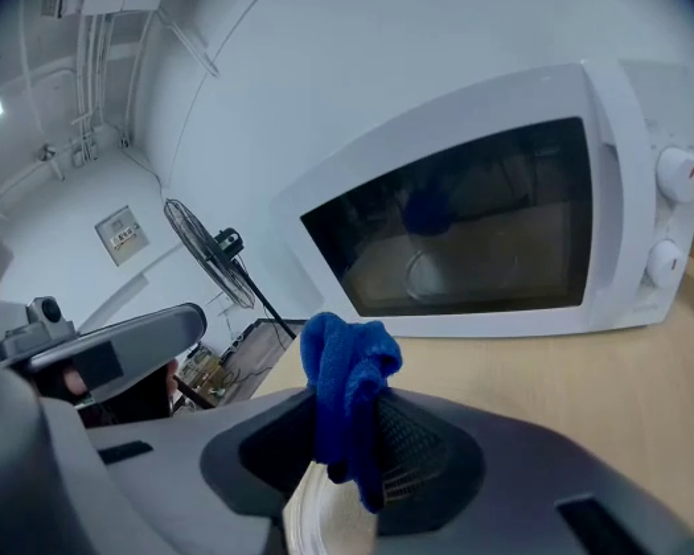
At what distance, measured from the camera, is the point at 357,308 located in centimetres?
28.6

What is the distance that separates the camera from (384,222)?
7.46 inches

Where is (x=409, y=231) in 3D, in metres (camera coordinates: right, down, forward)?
(0.058, -0.043, 0.184)

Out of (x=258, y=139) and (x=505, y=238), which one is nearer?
(x=505, y=238)

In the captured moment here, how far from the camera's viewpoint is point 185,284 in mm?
2202

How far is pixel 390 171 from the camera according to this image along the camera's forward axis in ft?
0.507

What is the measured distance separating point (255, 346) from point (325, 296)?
7.496 ft

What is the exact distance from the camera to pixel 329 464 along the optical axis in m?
0.083

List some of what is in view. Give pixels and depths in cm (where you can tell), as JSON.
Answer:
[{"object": "counter", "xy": [608, 385]}, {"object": "cloth", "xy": [349, 370], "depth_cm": 9.5}, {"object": "microwave", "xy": [652, 101]}]

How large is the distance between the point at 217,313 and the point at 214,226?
3.682 ft

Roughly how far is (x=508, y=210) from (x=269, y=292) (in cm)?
218.0

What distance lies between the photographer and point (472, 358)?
0.674ft

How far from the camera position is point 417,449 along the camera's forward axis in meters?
0.060

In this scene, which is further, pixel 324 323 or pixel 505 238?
pixel 505 238

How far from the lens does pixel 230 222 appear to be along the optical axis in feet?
5.413

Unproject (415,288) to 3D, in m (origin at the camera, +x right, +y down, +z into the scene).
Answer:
(0.078, 0.012, 0.221)

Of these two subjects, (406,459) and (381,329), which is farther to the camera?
(381,329)

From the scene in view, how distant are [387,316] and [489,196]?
0.187 metres
